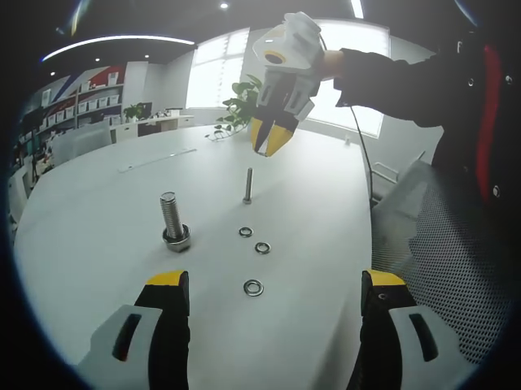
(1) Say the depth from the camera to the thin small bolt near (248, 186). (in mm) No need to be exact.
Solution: 287 millimetres
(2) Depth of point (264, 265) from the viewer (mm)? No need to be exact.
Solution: 186 millimetres
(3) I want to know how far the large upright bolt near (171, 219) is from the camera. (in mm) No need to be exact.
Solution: 165 millimetres
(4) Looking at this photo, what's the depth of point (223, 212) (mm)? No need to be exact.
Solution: 265 millimetres
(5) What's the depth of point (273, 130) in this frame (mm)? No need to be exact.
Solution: 218 millimetres
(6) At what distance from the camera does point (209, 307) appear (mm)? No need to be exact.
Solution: 129 millimetres
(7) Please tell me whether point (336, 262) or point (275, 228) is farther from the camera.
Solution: point (275, 228)
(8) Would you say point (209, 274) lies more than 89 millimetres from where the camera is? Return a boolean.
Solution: true
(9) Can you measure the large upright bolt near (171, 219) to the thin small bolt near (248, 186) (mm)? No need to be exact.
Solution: 148 millimetres
